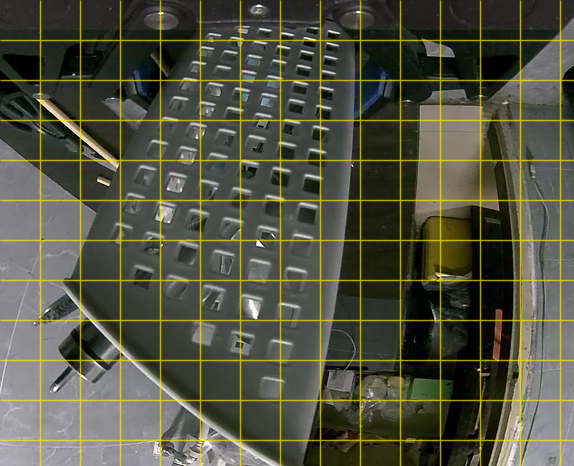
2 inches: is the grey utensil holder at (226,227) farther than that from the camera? yes
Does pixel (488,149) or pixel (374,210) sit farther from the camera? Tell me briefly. Ranking pixel (488,149) and pixel (374,210) by depth, the farther comes out as pixel (488,149).
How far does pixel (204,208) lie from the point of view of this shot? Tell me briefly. Measured from the camera, pixel (204,208) is 3 inches away.
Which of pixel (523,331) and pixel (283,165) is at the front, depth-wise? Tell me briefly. Between pixel (283,165) and pixel (523,331), the nearer to the camera turns out to be pixel (283,165).
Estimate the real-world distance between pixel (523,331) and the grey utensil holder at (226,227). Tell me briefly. distance from pixel (523,331) to the grey utensil holder at (226,227) is roughly 36 inches
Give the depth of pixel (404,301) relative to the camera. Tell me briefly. The range from the camera to pixel (404,301) is 48 inches.
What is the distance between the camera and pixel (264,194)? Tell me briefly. From the lens, pixel (264,194) is about 3 inches away.
